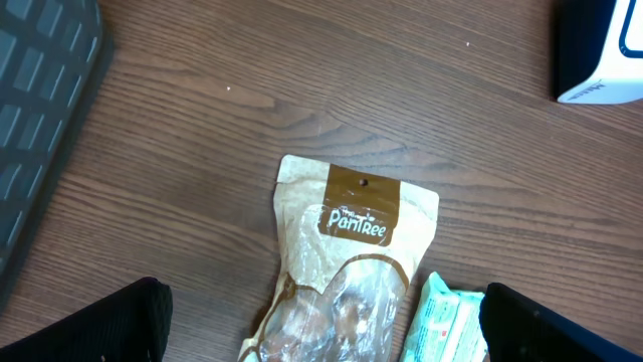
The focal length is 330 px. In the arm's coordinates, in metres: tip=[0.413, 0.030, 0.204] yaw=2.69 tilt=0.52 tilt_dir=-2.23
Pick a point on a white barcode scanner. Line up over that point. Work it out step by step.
White barcode scanner: pixel (599, 61)
Spot straight below the gripper: (296, 232)
Offset right in the picture ≈ 0.255 m
Offset up in the picture ≈ 0.148 m
Picture right, in the arm's axes = (cos(yaw), sin(yaw)) = (cos(2.69), sin(2.69)) = (-0.900, 0.436)
Picture up, in the arm's axes = (-sin(yaw), cos(yaw)) = (-0.436, -0.900)
Move = offset right × picture right + offset up × picture up = 0.255 × (-0.900, 0.436) + 0.148 × (-0.436, -0.900) = (-0.294, -0.022) m
Goal = tip + move = (0.413, 0.030) + (-0.294, -0.022) = (0.119, 0.008) m
Distance to move = √((-0.294)² + (-0.022)²) = 0.295 m
Lined up before moving (within 0.02 m)? 0.295 ≥ 0.02, so no
